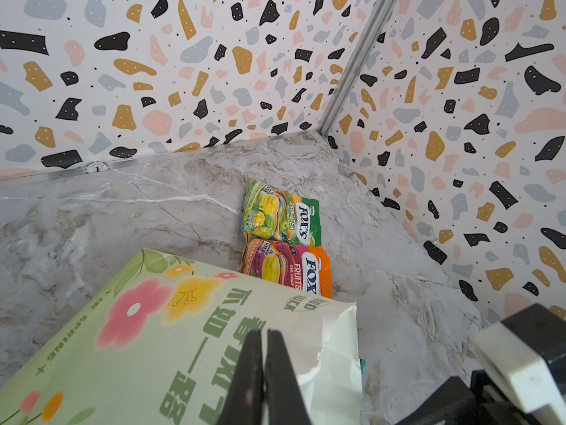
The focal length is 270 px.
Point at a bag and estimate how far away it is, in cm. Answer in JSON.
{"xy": [296, 267], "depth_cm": 45.6}
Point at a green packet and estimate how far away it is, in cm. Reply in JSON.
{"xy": [279, 215], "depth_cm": 51.7}
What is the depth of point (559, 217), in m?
0.495
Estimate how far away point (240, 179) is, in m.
0.592
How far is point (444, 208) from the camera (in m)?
0.636
